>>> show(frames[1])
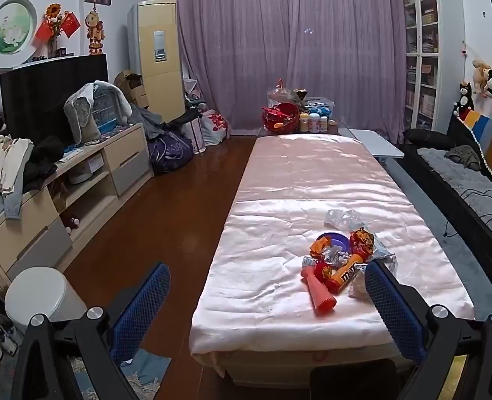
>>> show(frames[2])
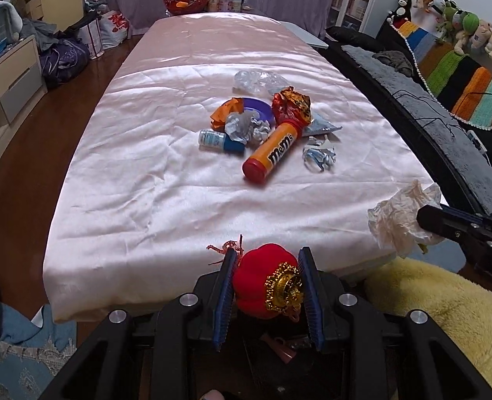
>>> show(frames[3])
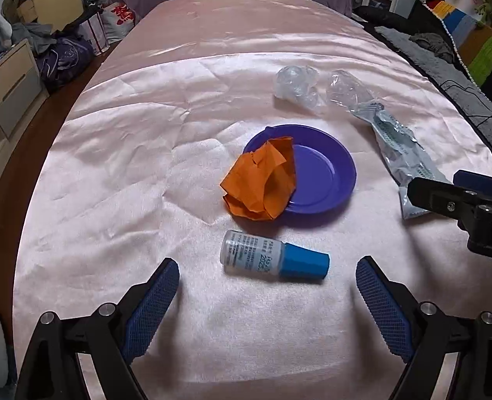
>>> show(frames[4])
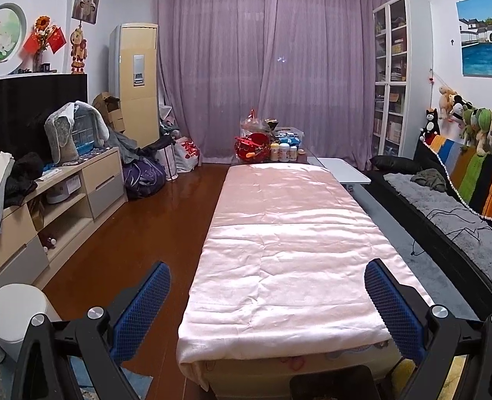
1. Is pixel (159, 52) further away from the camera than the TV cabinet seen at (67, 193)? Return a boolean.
true
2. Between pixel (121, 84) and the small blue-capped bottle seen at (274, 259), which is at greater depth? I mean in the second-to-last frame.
I'd go with pixel (121, 84).
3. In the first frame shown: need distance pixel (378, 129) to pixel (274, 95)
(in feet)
Approximately 5.2 ft.
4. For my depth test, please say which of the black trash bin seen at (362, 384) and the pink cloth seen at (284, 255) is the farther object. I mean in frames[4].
the pink cloth
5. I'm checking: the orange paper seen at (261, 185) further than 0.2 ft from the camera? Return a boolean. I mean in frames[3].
true
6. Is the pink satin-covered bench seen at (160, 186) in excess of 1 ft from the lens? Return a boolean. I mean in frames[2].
false
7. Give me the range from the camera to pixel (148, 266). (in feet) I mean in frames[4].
Looks like 3.8 ft.
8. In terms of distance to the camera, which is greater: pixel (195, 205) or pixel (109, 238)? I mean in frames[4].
That would be pixel (195, 205).
